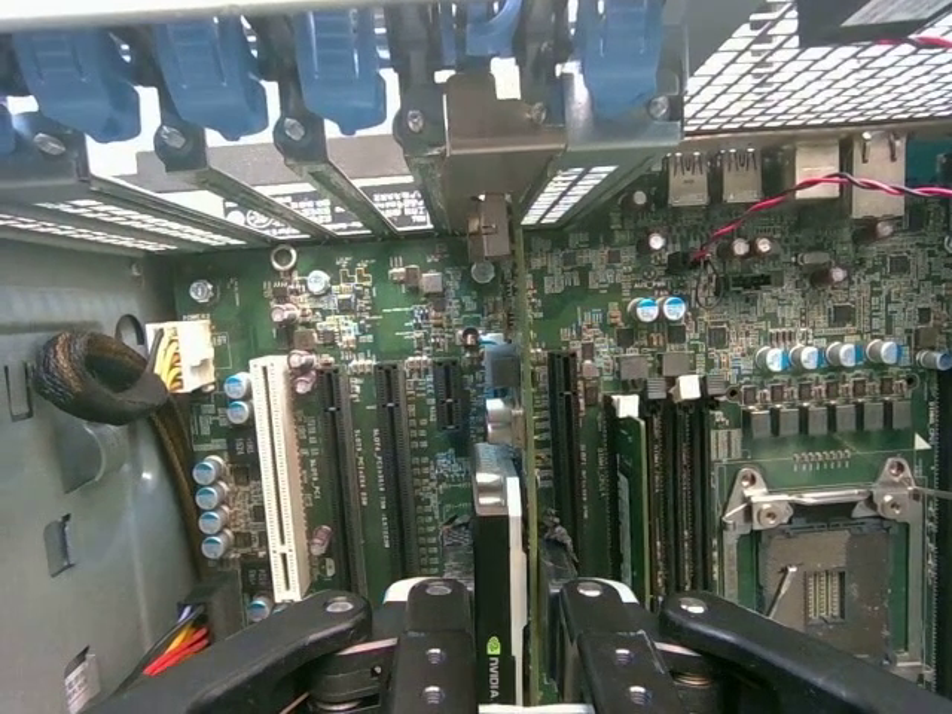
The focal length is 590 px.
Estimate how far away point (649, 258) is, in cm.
20.8
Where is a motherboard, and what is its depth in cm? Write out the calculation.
Location: (716, 424)
Edges: (194, 431), (938, 423)
Apparent size = sqrt((938 - 194)^2 + (431 - 423)^2) = 744 px
Physical size: about 27.4 cm
Depth = focal length * physical size / apparent size = 590 * 27.4 / 744 = 21.7 cm
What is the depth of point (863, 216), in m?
0.18
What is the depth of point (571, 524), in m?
0.21
